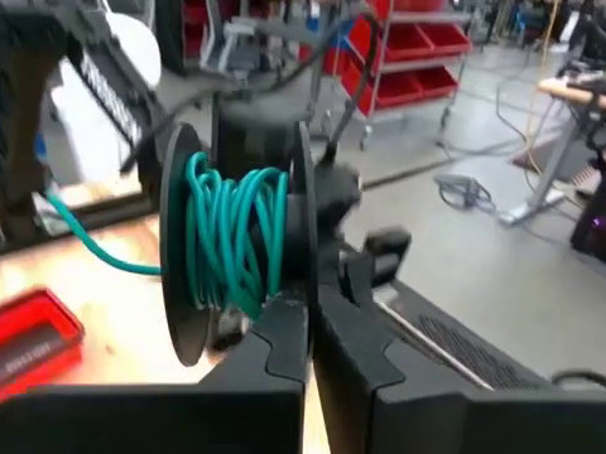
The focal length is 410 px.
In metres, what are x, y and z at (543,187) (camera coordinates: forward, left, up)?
(2.560, -1.436, 0.238)

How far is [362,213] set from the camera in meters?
2.325

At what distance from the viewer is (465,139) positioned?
3472 mm

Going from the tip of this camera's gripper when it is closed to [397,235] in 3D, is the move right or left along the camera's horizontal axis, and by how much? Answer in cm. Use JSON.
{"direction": "right", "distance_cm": 7.3}

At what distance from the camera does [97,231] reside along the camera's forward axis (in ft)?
2.251

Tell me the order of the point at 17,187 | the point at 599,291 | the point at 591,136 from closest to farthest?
the point at 17,187 → the point at 599,291 → the point at 591,136

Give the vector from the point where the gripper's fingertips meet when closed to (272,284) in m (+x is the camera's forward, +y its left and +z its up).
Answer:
(0.004, 0.010, 0.003)

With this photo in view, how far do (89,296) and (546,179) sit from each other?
8.787 feet

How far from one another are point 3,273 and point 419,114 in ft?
12.817

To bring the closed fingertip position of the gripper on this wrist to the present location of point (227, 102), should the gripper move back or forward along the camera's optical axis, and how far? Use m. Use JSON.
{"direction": "forward", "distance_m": 0.202}

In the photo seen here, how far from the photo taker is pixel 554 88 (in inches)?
80.03

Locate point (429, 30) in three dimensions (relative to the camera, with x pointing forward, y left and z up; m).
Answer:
(3.228, -0.971, 1.513)

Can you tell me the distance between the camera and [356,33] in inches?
118.60

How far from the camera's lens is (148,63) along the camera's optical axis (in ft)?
5.672

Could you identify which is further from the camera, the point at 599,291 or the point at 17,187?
the point at 599,291

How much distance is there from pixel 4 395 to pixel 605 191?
2533 mm

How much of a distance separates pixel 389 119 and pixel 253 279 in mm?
3872

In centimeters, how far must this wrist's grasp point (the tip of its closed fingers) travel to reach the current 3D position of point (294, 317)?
2.8

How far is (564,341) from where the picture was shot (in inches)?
65.80

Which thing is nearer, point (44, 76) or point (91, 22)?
point (91, 22)

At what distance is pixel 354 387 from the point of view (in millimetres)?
68

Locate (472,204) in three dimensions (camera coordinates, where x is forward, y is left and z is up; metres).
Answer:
(2.548, -1.018, 0.133)

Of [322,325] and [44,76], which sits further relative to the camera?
[44,76]

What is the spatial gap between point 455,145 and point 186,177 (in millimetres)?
3527

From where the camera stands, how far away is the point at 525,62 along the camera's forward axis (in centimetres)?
543.9

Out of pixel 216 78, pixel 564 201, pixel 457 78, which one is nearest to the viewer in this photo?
pixel 564 201

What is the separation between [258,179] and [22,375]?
0.434 meters
